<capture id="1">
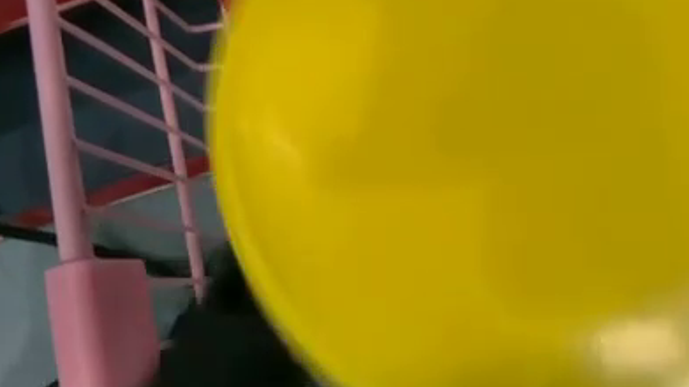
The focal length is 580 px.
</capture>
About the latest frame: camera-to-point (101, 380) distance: 0.146 m
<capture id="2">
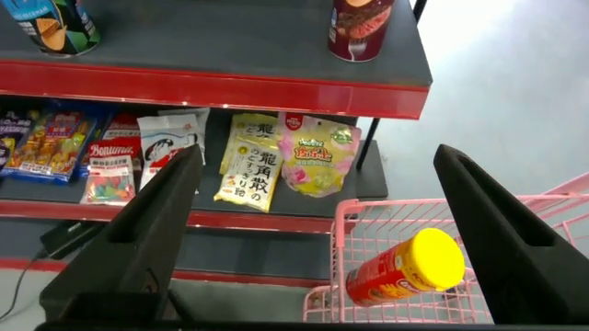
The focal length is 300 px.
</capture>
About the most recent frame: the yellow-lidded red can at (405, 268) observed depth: 0.363 m
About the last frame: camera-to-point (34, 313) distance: 1.051 m
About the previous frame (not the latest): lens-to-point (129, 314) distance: 0.158 m
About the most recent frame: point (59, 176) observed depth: 0.709 m
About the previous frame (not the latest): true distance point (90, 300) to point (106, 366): 0.016 m
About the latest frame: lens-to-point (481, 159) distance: 1.493 m
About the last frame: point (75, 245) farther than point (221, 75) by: 0.705 m
